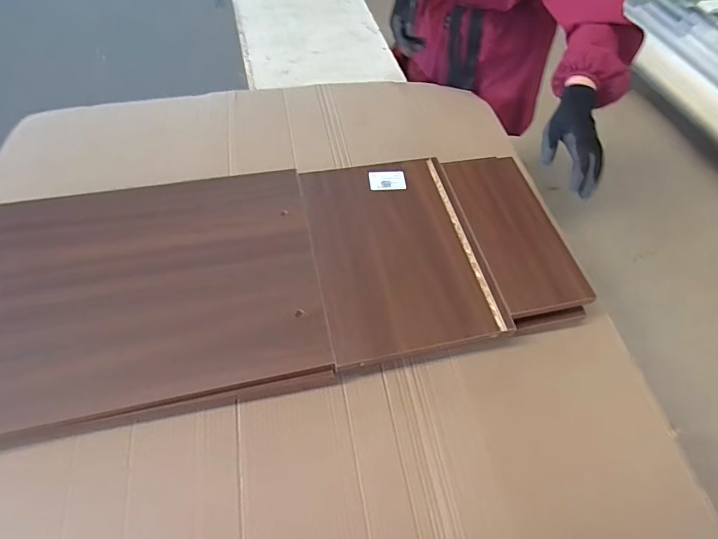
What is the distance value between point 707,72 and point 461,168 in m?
1.987

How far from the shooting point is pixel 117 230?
65.1cm

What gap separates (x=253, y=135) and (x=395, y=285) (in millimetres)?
455

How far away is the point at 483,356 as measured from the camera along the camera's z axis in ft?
2.072

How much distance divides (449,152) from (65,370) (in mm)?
742

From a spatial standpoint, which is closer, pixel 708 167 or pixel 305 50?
pixel 305 50

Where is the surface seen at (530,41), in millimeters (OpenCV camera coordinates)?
(402, -534, 987)

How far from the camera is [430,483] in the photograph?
546 mm

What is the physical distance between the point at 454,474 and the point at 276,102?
783 millimetres

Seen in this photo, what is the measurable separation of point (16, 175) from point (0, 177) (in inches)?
1.00

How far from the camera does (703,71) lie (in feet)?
6.377

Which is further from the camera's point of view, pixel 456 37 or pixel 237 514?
pixel 456 37

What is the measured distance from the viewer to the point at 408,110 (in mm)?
967

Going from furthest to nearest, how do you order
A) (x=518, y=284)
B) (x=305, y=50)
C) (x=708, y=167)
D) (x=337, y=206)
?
(x=708, y=167) > (x=305, y=50) > (x=337, y=206) > (x=518, y=284)

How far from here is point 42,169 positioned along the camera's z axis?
2.722 feet

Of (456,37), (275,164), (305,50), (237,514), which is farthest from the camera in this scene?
(305,50)

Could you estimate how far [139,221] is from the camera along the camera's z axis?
669 millimetres

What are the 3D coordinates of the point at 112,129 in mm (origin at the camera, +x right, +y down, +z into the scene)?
(-493, -281, 885)

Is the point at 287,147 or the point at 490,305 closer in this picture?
the point at 490,305

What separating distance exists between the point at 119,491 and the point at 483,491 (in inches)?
16.83

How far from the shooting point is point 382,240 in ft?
2.181

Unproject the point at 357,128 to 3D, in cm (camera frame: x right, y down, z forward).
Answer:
(-0.2, -30.0, 91.4)

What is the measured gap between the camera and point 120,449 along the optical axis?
552mm
